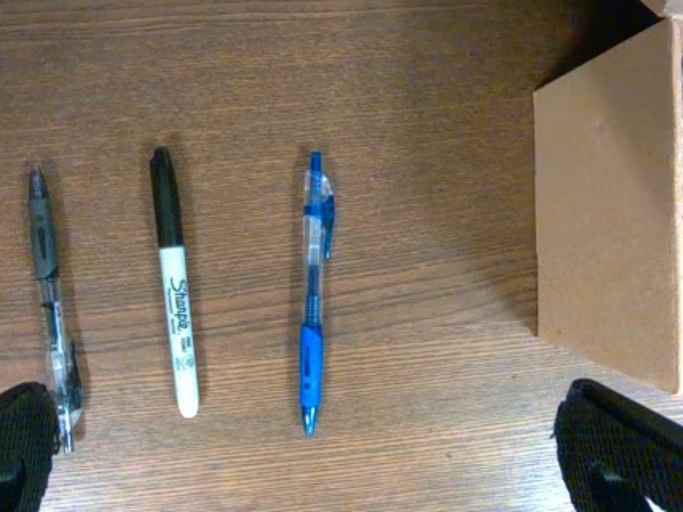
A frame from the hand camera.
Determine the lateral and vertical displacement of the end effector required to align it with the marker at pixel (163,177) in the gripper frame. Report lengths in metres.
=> Aligning the claw with the marker at pixel (163,177) in the gripper's own frame takes 0.076 metres left and 0.020 metres down.
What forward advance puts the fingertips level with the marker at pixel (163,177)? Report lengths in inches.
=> Approx. 6.8 inches.
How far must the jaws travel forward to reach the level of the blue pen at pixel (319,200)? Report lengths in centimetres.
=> Roughly 17.3 centimetres.
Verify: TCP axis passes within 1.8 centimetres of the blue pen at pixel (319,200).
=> No.
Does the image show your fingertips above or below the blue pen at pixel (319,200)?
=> The fingertips appear below the blue pen at pixel (319,200) in the image.
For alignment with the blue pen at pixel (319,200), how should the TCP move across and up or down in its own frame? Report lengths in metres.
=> It's 0.003 metres right and 0.032 metres down in the gripper's frame.
